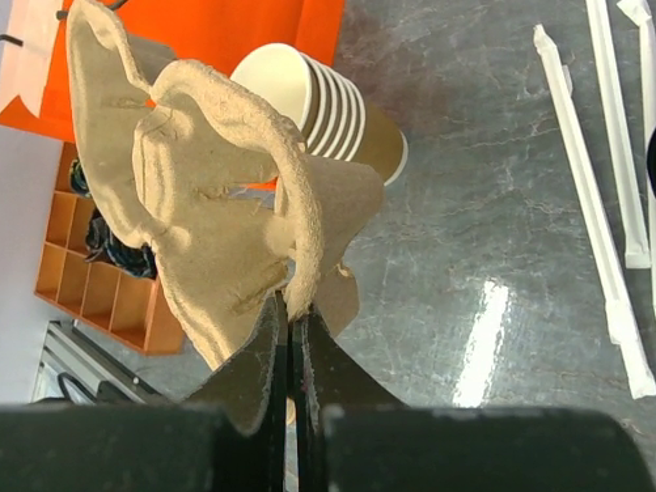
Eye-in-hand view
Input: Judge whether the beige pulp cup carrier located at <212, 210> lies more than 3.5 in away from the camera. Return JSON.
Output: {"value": true}
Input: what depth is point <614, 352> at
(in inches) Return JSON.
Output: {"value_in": 13.8}
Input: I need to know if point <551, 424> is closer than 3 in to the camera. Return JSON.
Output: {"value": true}
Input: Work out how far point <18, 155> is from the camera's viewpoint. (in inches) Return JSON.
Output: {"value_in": 30.0}
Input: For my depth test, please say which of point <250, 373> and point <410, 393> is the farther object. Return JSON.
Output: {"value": "point <410, 393>"}
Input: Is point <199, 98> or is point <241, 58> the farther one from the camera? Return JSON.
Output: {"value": "point <241, 58>"}
